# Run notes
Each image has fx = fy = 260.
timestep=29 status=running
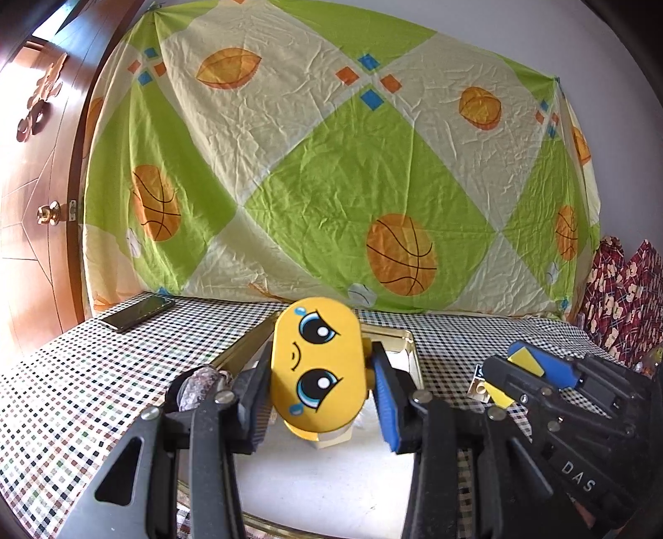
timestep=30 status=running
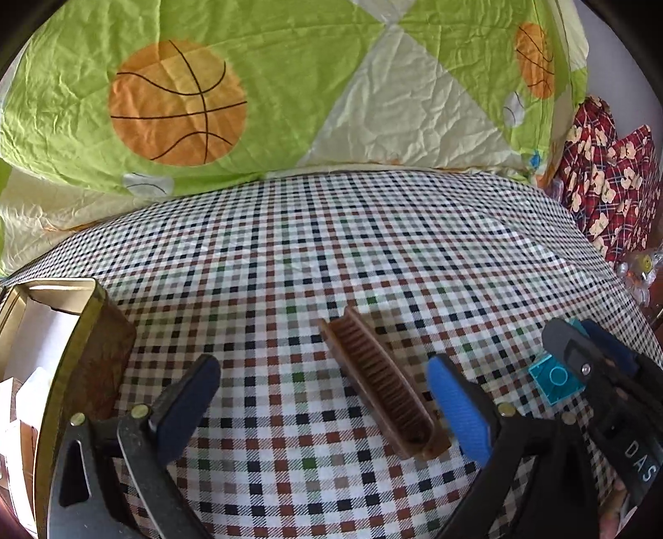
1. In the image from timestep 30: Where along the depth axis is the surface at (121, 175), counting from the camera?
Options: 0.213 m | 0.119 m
0.213 m
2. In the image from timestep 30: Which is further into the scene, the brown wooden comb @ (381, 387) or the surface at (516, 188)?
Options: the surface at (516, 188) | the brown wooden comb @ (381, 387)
the surface at (516, 188)
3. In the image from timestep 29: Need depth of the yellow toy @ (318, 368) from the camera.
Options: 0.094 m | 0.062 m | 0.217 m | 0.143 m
0.094 m
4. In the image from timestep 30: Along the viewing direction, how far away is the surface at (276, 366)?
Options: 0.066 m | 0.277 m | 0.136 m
0.136 m
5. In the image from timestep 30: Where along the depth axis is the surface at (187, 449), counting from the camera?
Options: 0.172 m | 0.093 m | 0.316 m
0.093 m
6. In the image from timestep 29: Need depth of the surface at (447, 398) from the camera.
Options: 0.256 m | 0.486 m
0.256 m
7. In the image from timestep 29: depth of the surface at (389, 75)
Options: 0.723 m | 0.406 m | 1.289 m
0.406 m
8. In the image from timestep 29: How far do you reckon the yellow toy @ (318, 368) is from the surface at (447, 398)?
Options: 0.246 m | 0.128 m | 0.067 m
0.246 m
